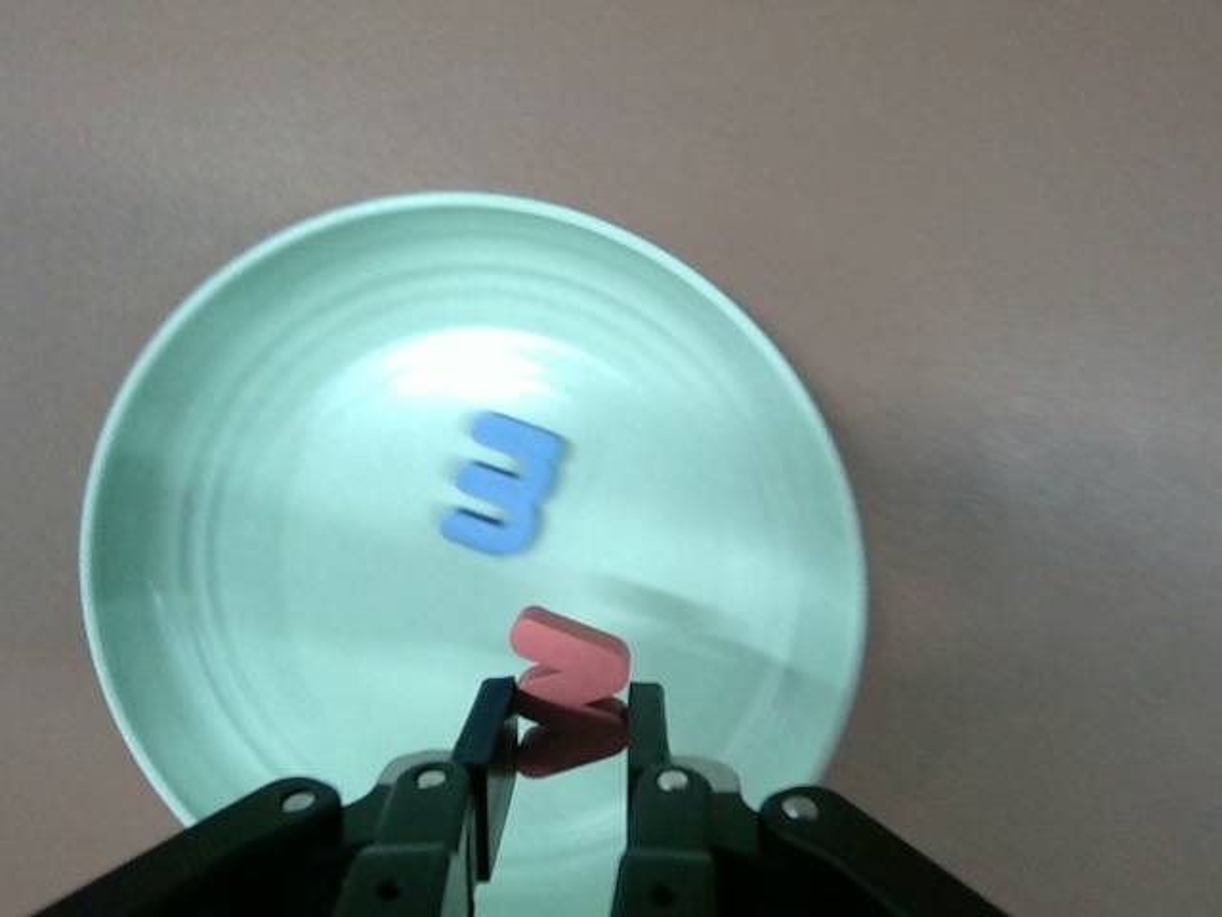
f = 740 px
Query: Could you tell me the width of the red letter at (568, 669)?
Result: 21 mm.
Query: What length does the red letter at (568, 669) have?
a: 31 mm
b: 67 mm
c: 144 mm
Result: a
Query: What depth would a depth sensor at the camera report for the green plate at (251, 381)?
a: 280 mm
b: 196 mm
c: 400 mm
d: 138 mm
Result: b
Query: What's the depth of the red letter at (568, 669) in this frame?
a: 73 mm
b: 306 mm
c: 149 mm
Result: c
